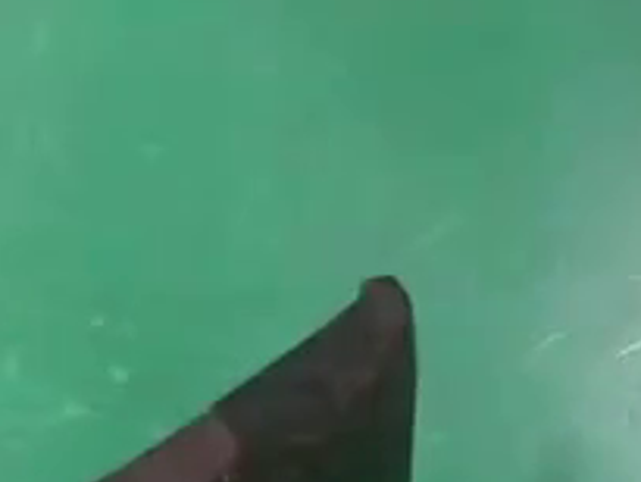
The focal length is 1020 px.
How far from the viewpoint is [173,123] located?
218mm

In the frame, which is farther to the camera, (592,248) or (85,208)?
(85,208)

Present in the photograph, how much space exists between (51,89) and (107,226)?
0.04m

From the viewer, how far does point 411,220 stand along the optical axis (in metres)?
0.20

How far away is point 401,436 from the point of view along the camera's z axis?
0.10 meters

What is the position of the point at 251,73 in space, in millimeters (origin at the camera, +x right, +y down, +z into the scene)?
(-14, -36, 218)

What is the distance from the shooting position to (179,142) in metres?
0.22

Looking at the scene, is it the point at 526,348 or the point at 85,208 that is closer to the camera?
the point at 526,348

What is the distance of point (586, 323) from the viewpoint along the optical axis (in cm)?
19.0

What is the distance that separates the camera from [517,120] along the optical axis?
0.20m

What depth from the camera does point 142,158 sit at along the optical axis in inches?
8.52

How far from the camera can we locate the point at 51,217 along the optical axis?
0.707 feet

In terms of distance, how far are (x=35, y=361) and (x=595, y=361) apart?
106mm

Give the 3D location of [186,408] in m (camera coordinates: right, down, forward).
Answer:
(-0.024, 0.031, 0.199)

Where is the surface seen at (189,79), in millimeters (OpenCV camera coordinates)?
(-27, -34, 220)

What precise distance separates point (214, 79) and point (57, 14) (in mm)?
40

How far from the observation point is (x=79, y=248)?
0.698 feet

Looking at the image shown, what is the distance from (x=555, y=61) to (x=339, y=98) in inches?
1.81

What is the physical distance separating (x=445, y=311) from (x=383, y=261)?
0.02 meters
